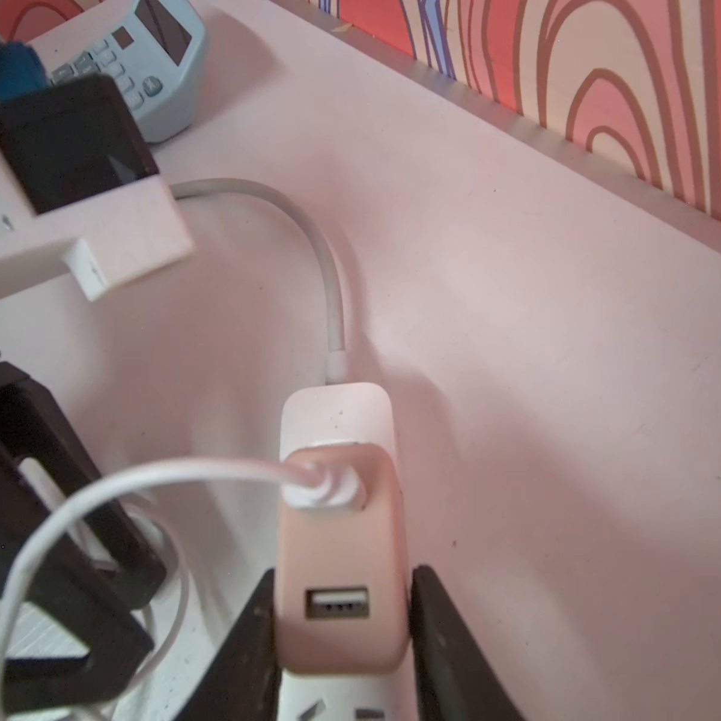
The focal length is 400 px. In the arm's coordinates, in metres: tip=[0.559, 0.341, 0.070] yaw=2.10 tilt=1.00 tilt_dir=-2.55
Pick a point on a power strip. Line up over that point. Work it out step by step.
Power strip: at (334, 414)
Spot straight below the gripper: (355, 589)
Error right in the image ≈ -0.010 m
Error up in the image ≈ 0.052 m
Image right, in the arm's axes = (cos(yaw), sin(yaw)) = (cos(2.10), sin(2.10)) = (-0.505, 0.863)
Image up, in the arm's axes = (-sin(yaw), cos(yaw)) = (-0.863, -0.505)
Move = error right * image right + error up * image up = -0.010 * (-0.505, 0.863) + 0.052 * (-0.863, -0.505) = (-0.040, -0.035) m
Goal = tip + move = (0.559, 0.341) + (-0.040, -0.035) = (0.519, 0.306) m
Distance to move = sqrt((-0.040)^2 + (-0.035)^2) = 0.053 m
Lined up already (within 0.02 m)? 0.053 >= 0.02, so no
